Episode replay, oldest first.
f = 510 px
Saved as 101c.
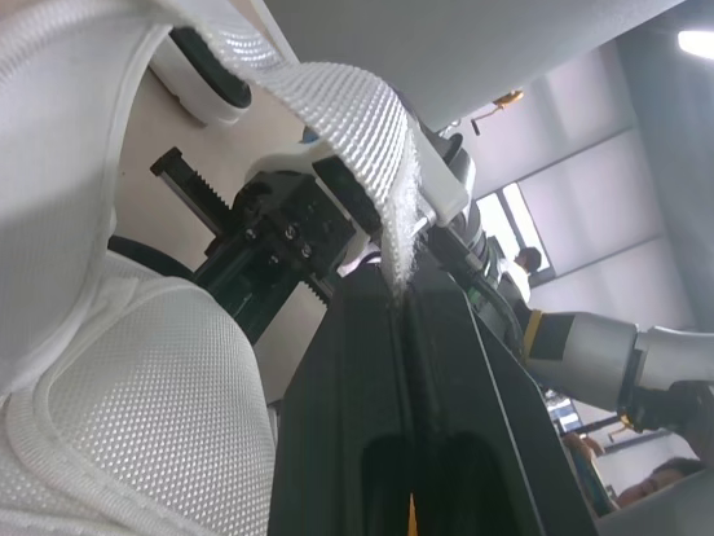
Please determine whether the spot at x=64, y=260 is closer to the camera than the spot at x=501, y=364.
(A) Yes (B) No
B
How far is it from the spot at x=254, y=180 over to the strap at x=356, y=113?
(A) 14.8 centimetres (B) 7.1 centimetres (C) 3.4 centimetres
A
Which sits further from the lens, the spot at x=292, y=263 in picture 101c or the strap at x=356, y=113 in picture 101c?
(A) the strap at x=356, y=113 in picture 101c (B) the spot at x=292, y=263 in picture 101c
B
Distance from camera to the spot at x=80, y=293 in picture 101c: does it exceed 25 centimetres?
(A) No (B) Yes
A
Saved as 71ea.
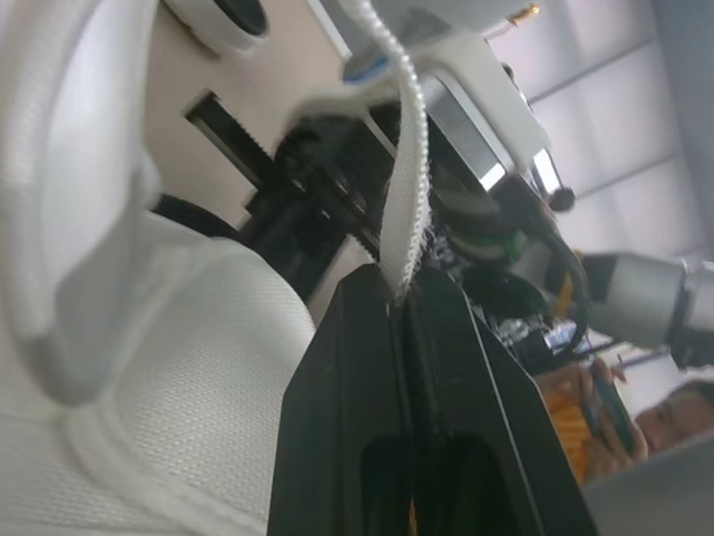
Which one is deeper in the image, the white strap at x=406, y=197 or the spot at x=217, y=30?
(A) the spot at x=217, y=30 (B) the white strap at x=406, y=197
A
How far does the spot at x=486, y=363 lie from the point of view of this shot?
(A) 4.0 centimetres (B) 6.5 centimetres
B
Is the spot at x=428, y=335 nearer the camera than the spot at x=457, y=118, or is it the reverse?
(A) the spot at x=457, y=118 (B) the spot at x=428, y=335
B
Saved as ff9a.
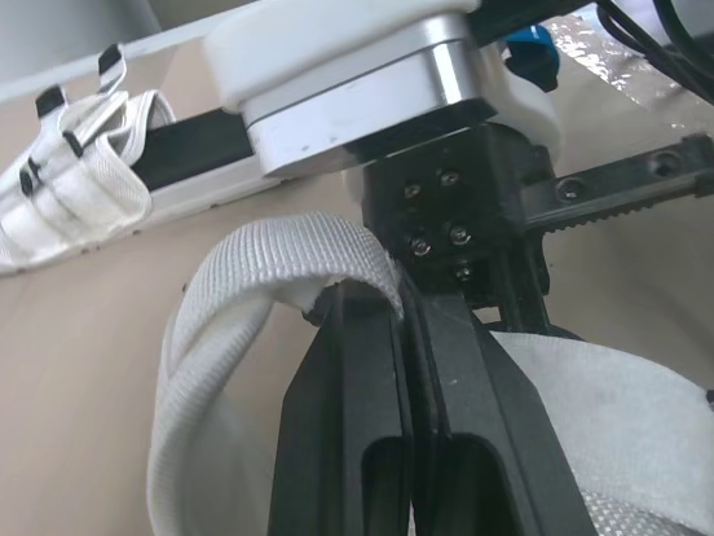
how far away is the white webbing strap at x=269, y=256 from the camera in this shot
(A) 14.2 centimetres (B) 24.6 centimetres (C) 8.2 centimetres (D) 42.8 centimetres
C
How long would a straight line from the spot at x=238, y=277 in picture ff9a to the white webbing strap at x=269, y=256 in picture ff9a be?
0.6 centimetres
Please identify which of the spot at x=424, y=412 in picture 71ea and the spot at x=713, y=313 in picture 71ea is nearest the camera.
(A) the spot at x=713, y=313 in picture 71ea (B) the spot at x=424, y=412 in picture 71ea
B
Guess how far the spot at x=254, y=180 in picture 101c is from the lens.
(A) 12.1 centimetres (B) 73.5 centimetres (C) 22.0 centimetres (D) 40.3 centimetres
C
